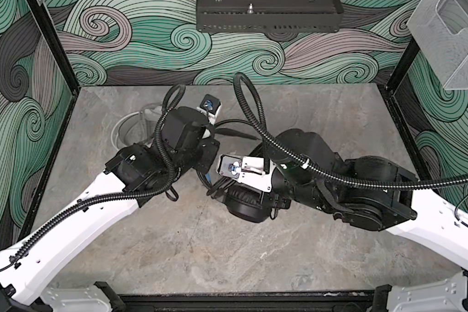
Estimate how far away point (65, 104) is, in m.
1.235
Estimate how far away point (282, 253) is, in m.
0.859
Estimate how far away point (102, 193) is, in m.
0.463
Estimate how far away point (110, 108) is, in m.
1.183
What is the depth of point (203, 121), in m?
0.539
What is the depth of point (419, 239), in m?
0.414
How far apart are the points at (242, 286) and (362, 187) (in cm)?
52.8
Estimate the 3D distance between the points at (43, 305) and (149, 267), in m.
0.381
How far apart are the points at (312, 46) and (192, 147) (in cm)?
78.7
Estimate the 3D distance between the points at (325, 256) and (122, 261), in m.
0.516
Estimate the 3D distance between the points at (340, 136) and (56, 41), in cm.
99.8
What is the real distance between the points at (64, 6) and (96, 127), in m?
0.397
